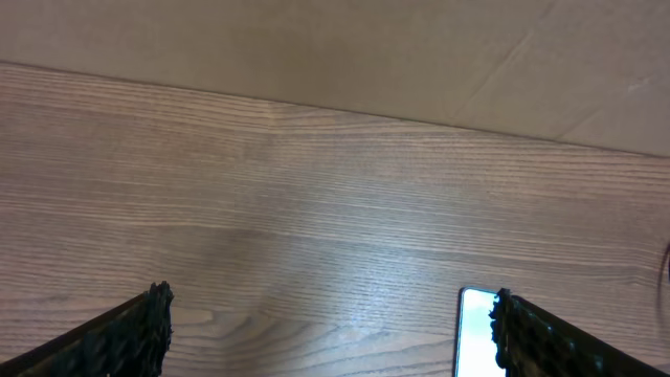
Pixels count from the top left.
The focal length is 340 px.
To aim the arm at the phone, jog it 15.0 cm right and 23.8 cm down.
Depth-wise, along the approach, the phone lies in front of the fingers by 18.1 cm.
